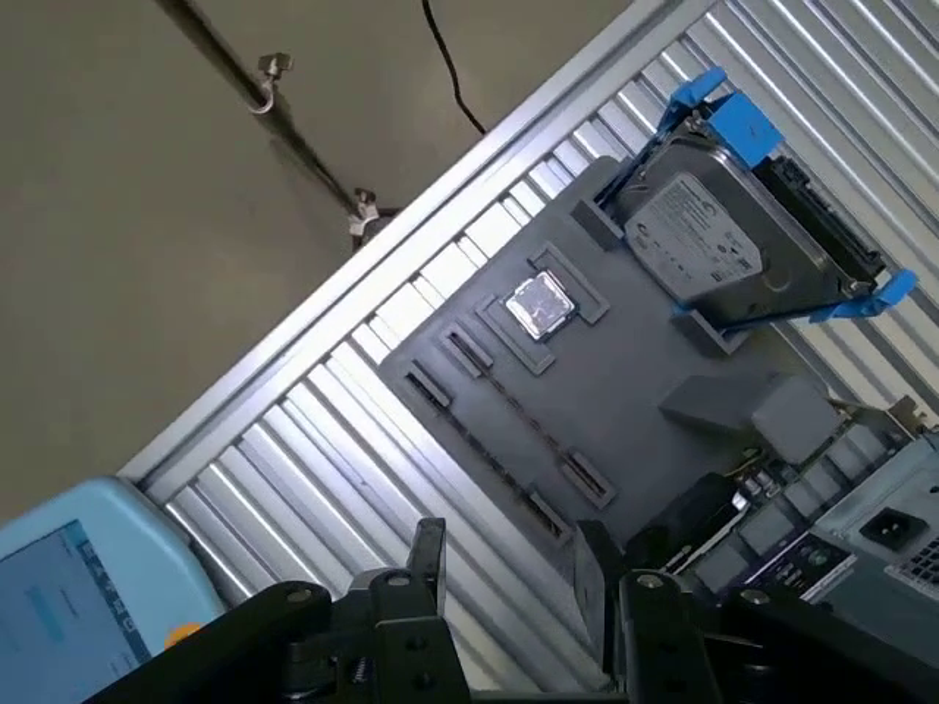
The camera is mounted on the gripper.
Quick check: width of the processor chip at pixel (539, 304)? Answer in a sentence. It measures about 3.3 cm.
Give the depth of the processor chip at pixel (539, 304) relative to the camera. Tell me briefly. 36.0 cm.
